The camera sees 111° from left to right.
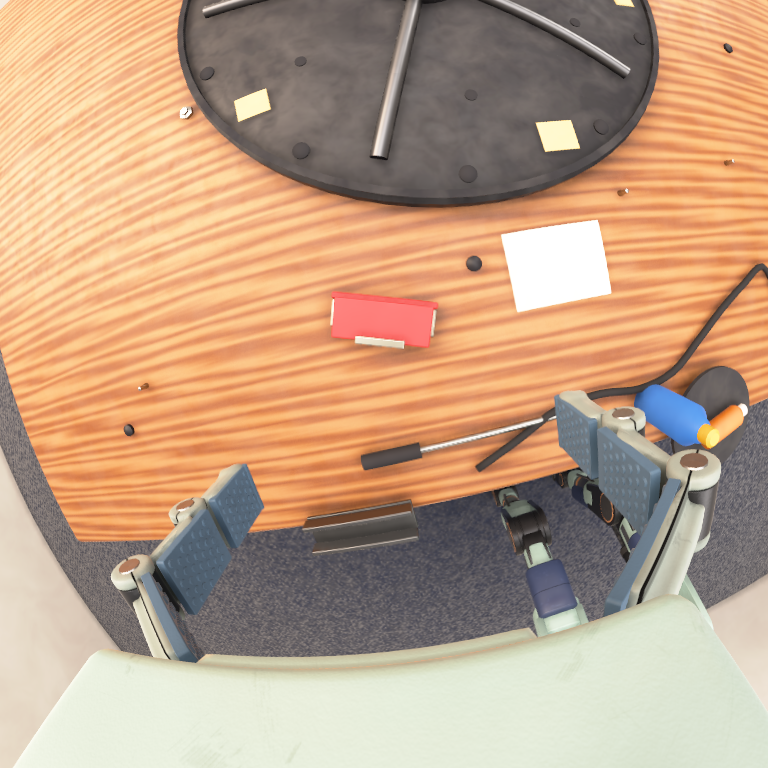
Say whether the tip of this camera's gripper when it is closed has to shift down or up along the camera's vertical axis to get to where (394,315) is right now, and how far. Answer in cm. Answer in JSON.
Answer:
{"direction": "up", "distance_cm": 11.3}

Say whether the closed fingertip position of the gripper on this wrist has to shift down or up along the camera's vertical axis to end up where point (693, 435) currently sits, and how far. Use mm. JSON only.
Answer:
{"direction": "down", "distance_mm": 30}

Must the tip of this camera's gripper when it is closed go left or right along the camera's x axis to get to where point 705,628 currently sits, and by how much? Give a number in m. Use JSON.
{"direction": "right", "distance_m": 0.029}

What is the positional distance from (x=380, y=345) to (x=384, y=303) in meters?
0.050

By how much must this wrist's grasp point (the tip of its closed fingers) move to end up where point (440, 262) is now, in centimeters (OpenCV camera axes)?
(6.2, -18.1, 30.1)

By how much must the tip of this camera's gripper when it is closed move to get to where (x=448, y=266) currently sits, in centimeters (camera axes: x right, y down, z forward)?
(7.2, -17.6, 30.1)

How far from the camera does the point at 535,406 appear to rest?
0.508 metres

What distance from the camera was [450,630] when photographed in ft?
5.123

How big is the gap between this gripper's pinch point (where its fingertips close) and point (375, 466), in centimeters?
36.0

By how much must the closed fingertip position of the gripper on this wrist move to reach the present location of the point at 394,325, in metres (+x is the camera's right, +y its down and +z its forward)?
(0.005, -0.102, 0.302)

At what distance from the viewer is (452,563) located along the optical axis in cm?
145.2

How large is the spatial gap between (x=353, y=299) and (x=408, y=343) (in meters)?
0.085

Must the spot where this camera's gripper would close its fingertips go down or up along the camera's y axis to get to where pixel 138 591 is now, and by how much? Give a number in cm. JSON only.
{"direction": "down", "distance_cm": 3.2}

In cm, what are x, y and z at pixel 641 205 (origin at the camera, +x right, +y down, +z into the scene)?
(35.5, -24.6, 42.7)

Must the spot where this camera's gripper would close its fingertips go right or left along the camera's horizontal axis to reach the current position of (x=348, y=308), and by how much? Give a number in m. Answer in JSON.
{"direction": "left", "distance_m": 0.050}

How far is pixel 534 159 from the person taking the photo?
1.315ft

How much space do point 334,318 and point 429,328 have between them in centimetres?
11.5

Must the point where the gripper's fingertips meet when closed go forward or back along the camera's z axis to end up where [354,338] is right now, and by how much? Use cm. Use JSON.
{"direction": "forward", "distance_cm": 30.9}

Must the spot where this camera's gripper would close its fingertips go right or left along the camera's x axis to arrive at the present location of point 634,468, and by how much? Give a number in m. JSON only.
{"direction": "right", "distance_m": 0.062}

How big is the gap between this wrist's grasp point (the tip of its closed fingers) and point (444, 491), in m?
0.407
